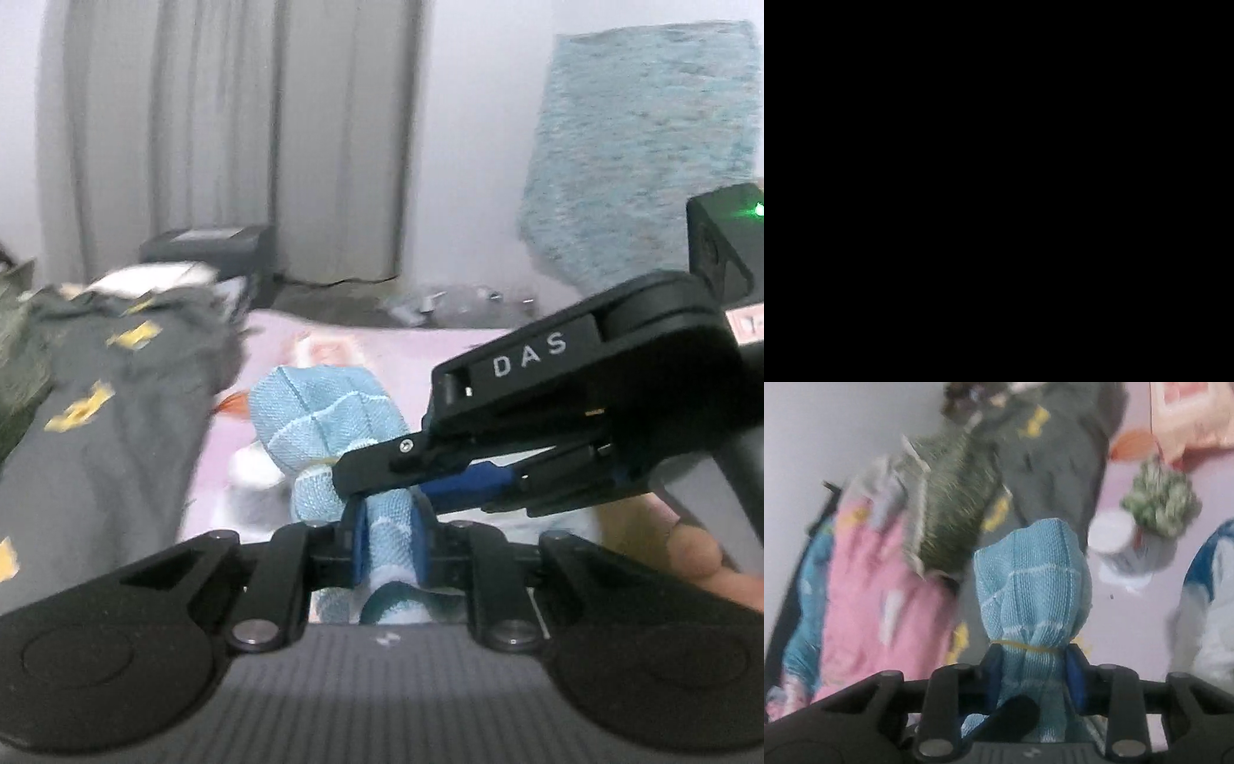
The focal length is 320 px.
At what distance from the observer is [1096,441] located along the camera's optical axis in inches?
16.22

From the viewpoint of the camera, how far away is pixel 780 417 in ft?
6.007

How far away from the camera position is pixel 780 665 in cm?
164.0

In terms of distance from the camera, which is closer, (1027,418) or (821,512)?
(1027,418)

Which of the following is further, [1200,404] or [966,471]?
[966,471]

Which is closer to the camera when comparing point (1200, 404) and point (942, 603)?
point (1200, 404)

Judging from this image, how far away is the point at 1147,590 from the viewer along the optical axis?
297mm

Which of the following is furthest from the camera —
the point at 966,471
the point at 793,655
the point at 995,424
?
the point at 793,655

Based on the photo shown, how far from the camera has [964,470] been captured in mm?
638

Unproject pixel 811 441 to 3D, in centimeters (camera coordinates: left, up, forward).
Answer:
(140.1, 95.0, 198.9)

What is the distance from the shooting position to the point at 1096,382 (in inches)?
16.81

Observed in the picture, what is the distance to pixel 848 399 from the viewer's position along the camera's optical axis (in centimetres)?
211.8

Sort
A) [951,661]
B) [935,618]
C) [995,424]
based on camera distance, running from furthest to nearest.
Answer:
[995,424] > [935,618] > [951,661]

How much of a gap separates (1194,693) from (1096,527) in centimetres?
24.5

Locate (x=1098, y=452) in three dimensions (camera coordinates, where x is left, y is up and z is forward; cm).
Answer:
(-13.1, 16.3, 40.8)

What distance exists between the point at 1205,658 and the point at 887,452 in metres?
2.588

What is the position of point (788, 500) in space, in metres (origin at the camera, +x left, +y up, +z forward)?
(1.481, 0.500, 1.910)

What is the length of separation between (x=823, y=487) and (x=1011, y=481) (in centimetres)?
211.9

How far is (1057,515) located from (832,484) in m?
2.189

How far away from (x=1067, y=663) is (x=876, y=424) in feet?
8.716

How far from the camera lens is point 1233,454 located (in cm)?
26.8

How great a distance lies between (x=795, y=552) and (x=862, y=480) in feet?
2.783

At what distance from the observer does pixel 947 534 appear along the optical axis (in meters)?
0.542
